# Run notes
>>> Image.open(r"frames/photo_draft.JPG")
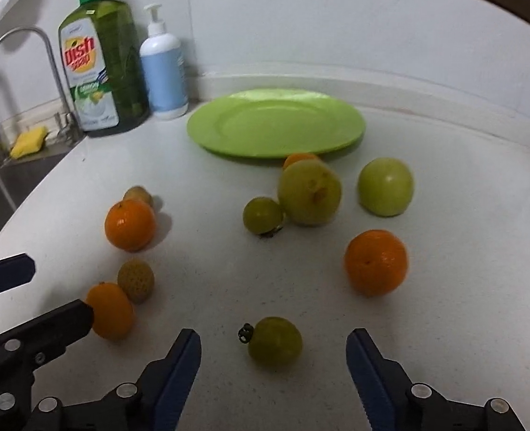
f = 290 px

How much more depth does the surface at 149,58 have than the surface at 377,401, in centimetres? 28 cm
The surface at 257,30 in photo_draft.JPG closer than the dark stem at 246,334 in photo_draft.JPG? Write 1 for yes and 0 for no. 0
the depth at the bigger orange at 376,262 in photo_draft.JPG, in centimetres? 16 cm
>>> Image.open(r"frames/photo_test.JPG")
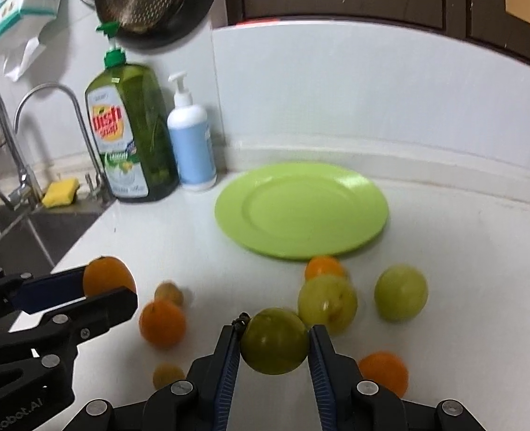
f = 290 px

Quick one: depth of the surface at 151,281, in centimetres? 30 cm
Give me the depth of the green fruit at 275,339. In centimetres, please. 10 cm
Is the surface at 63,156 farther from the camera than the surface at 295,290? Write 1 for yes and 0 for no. 1
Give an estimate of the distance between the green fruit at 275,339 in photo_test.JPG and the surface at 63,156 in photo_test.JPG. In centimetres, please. 73 cm
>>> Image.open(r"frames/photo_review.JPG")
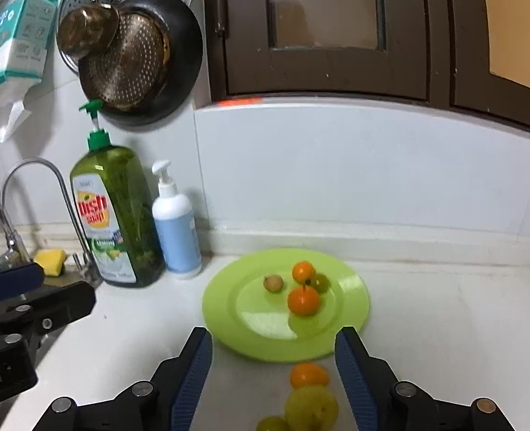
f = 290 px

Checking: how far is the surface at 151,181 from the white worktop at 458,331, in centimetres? 53 cm
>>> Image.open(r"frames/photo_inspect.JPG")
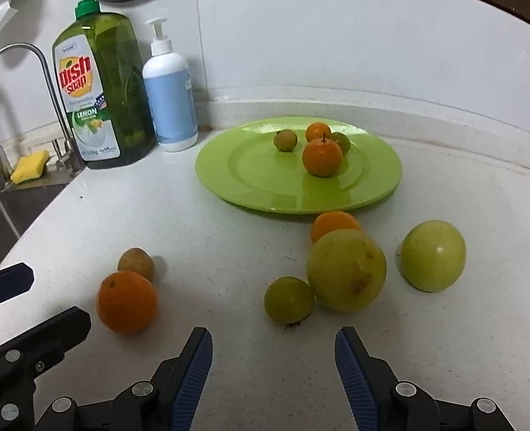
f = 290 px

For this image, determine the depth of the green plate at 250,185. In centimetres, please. 28 cm
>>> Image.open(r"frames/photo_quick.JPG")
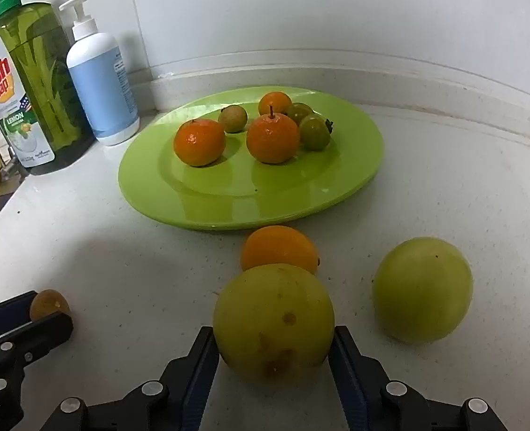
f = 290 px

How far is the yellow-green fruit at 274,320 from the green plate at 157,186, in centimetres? 15 cm
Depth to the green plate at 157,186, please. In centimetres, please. 21 cm
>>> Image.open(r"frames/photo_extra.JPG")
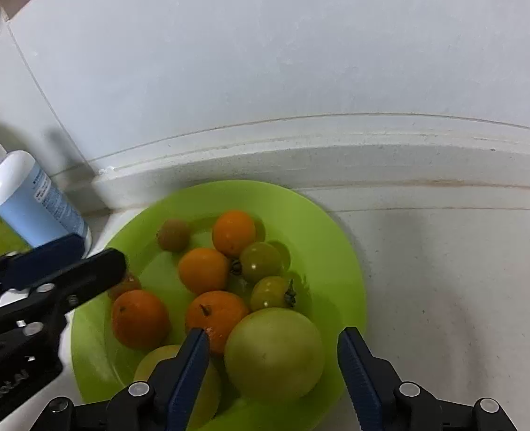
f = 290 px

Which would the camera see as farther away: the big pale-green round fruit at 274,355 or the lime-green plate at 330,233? the lime-green plate
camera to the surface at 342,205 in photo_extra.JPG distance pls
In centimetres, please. 23 cm
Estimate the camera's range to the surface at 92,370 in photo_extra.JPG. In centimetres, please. 16 cm
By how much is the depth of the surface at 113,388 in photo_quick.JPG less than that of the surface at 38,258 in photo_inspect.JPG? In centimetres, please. 12 cm
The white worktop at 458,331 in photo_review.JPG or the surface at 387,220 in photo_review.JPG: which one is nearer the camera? the white worktop at 458,331 in photo_review.JPG
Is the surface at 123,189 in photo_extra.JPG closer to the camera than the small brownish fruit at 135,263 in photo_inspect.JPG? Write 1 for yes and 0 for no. 0
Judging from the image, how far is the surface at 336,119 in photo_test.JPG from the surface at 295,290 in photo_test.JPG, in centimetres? 29 cm
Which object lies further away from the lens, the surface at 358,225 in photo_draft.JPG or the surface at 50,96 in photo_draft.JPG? the surface at 50,96 in photo_draft.JPG
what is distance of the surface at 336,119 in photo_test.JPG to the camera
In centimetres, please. 43 cm
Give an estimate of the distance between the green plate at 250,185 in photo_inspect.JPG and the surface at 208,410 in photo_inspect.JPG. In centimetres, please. 20 cm
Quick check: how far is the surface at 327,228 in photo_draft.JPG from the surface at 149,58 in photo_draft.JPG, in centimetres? 34 cm
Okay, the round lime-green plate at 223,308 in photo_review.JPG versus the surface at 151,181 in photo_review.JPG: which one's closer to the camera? the round lime-green plate at 223,308 in photo_review.JPG
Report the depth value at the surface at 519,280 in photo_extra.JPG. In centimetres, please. 15 cm
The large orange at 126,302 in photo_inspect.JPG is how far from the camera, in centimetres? 15 cm
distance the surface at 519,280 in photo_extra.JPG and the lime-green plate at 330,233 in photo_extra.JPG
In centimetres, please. 16 cm
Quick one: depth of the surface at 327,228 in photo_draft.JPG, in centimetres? 23 cm
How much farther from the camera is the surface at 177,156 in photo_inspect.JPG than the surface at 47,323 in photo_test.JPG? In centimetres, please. 29 cm
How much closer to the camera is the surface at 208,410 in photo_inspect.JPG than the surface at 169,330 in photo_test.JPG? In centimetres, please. 9 cm
